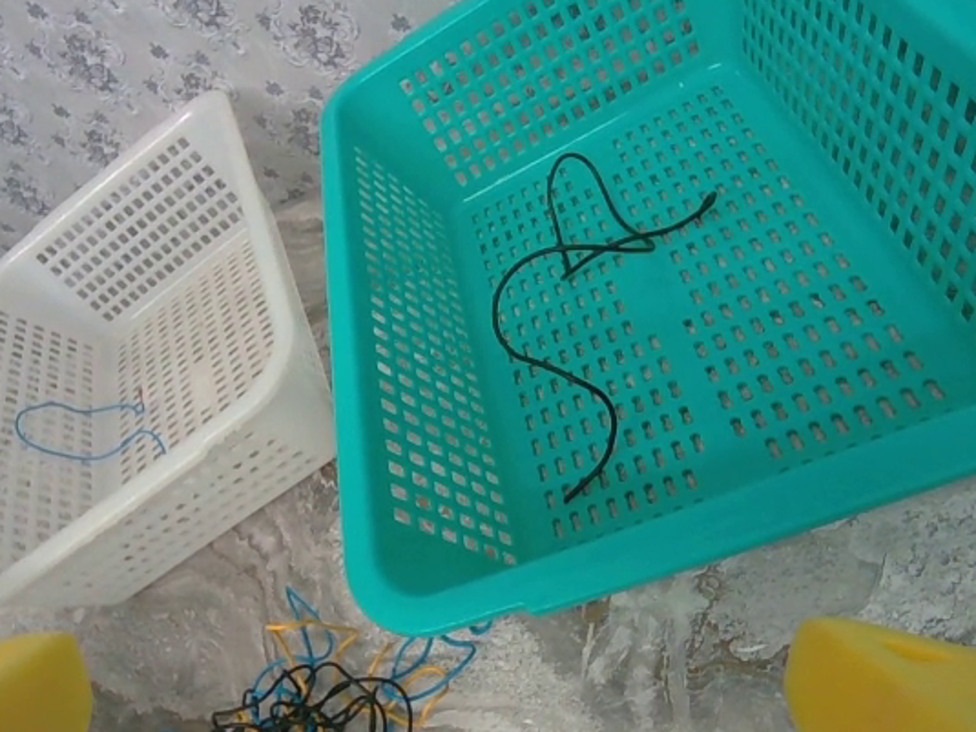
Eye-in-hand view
**Question:** Am I, at my fingertips, closer than 20 cm to the teal basket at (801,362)? Write 1 for yes and 0 for no.
**Answer:** 0

